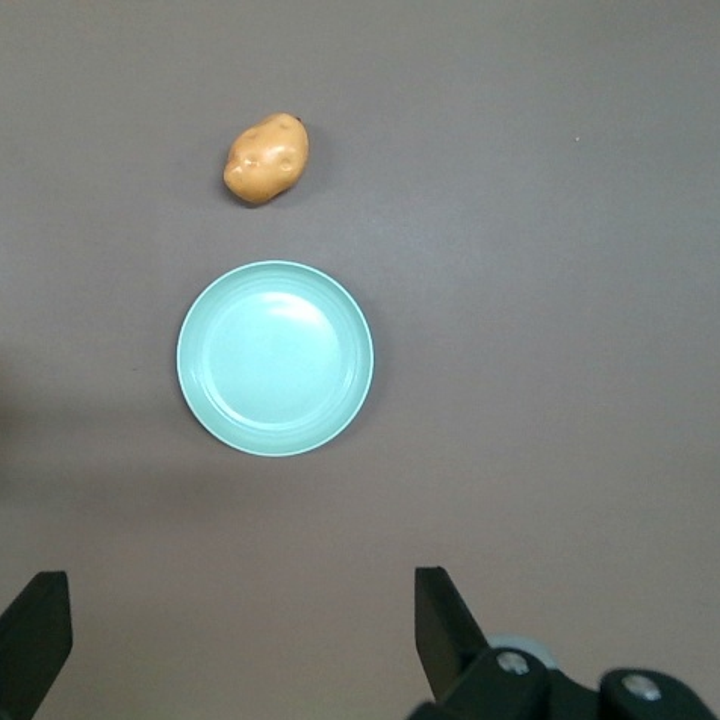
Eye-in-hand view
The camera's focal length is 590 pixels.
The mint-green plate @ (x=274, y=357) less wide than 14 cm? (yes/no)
no
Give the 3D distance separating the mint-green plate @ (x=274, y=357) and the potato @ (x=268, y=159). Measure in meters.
0.194 m
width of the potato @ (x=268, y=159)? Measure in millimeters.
92 mm
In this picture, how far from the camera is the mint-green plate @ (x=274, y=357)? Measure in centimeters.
60.4 cm
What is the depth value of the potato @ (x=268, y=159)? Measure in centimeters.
54.8 cm
